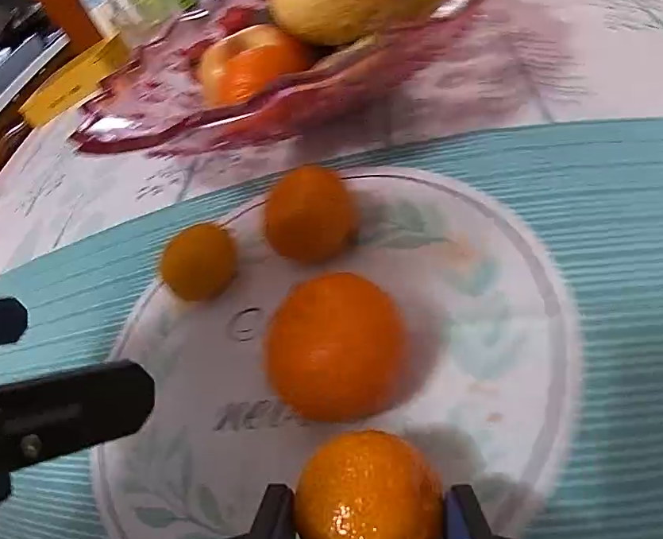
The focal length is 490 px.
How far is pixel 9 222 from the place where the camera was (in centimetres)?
42.8

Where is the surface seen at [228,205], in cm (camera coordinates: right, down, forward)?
(-5.6, -3.6, 25.8)

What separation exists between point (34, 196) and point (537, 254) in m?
0.469

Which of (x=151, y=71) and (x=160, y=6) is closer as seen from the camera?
(x=151, y=71)

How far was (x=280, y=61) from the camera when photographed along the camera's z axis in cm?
21.2

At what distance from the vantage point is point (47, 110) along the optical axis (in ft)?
2.053

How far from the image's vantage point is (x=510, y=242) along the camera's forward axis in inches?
6.88

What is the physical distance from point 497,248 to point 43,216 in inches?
15.16

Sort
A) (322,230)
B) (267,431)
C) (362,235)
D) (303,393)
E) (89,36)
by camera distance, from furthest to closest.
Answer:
(89,36)
(362,235)
(322,230)
(267,431)
(303,393)

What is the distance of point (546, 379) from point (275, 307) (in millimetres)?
109

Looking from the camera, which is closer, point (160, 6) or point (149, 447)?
point (149, 447)

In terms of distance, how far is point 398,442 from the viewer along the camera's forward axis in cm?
11.2

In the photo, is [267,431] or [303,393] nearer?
[303,393]

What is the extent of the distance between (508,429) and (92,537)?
16.8 cm

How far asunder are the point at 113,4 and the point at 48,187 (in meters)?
0.369

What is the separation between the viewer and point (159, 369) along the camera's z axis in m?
0.201

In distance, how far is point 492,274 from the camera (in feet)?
0.553

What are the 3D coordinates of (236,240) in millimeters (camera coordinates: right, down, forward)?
(-46, -15, 236)

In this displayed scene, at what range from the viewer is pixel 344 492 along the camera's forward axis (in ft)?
0.328

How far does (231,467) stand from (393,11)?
0.242 meters

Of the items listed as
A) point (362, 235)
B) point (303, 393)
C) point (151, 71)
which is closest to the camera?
point (303, 393)

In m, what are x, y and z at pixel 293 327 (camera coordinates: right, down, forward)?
(-0.011, 0.017, 0.145)

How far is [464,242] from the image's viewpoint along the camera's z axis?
18.3cm
